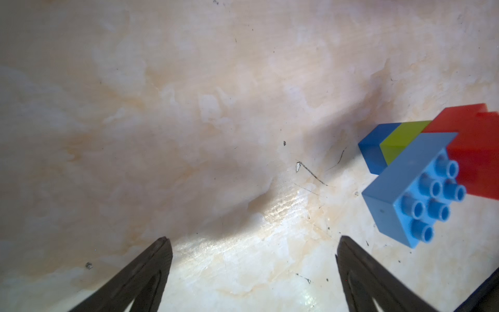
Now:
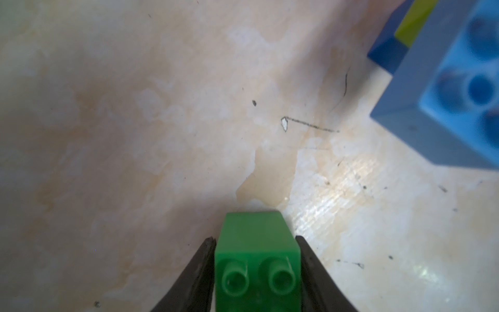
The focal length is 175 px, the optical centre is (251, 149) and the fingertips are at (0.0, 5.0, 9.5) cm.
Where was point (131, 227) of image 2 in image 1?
[153, 203]
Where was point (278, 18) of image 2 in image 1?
[319, 93]
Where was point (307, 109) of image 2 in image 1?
[314, 162]
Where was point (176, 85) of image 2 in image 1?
[235, 104]
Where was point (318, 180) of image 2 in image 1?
[304, 213]
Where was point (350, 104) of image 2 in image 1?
[339, 170]
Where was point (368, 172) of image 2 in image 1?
[334, 219]
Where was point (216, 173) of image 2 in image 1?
[240, 183]
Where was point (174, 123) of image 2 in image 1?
[223, 131]
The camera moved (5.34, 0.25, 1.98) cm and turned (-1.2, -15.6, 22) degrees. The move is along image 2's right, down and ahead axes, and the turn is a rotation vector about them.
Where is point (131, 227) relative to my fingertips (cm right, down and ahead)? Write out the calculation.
Same point in image 1: (153, 203)
Lens distortion: small
With the camera's turn undone = (153, 203) rotated by (1.2, 15.6, -22) degrees = (231, 216)
Disparity in x = 231 − 131 = 100 px
Pixels from centre = 231 − 251 = -20 px
Depth = (focal length × move right − pixels from centre × move ahead) ÷ disparity = (175 × 5.34 − (-20) × 1.98) ÷ 100 = (934.5 − (-39.6)) ÷ 100 = 974.1 ÷ 100 = 9.7 cm
Right of the camera ≈ -6.7 cm
Down from the camera ≈ 4.1 cm
Offset = (right, down, depth) − fingertips = (-6.7, 4.1, 9.7) − (0.0, 5.0, 9.5) = (-6.7, -0.9, 0.2) cm
Between the fingers? no
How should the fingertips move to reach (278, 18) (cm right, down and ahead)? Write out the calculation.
Same point in image 1: (319, 93)
Lens distortion: small
With the camera's turn undone = (319, 93) rotated by (1.2, 15.6, -22) degrees = (349, 46)
Disparity in x = 349 − 278 = 71 px
Pixels from centre = 349 − 251 = 98 px
Depth = (focal length × move right − pixels from centre × move ahead) ÷ disparity = (175 × 5.34 − 98 × 1.98) ÷ 71 = (934.5 − 194.04) ÷ 71 = 740.46 ÷ 71 = 10.4 cm
Right of the camera ≈ 1.6 cm
Down from the camera ≈ -7.3 cm
Offset = (right, down, depth) − fingertips = (1.6, -7.3, 10.4) − (0.0, 5.0, 9.5) = (1.6, -12.3, 0.9) cm
Between the fingers? no
